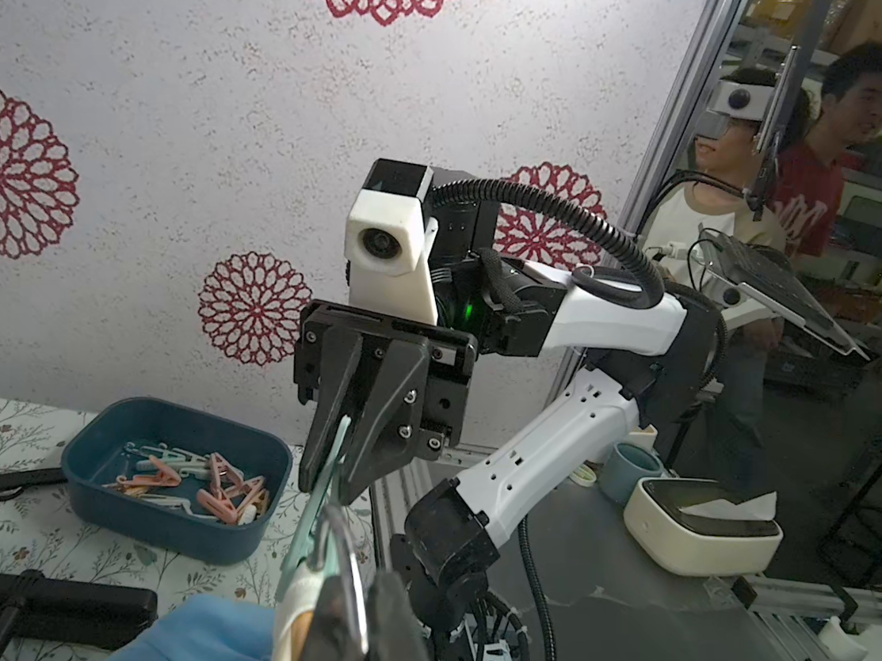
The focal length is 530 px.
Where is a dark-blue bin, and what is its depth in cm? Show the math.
Location: (149, 419)
Endpoints: (149, 544), (193, 409)
Size in pixels = sqrt((193 - 149)^2 + (544 - 409)^2) = 142 px
Real size: about 17.4 cm
Depth = focal length * real size / size in pixels = 530 * 17.4 / 142 = 64.9 cm
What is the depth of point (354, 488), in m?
0.25
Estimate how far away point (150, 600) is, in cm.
49.9
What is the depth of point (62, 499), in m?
0.60
